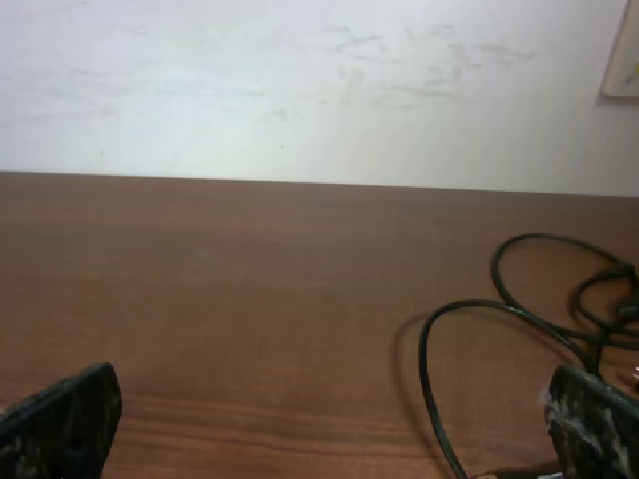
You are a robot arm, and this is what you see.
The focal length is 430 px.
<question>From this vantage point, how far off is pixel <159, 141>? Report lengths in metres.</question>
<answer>~0.63 metres</answer>
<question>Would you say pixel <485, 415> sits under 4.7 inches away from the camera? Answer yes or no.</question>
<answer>no</answer>
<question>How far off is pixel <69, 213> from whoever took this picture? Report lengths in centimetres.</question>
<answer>~55 centimetres</answer>
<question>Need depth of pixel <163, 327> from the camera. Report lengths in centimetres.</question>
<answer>~37 centimetres</answer>
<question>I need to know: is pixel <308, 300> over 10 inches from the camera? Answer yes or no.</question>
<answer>yes</answer>
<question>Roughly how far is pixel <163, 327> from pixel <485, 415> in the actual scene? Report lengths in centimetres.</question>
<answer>~26 centimetres</answer>
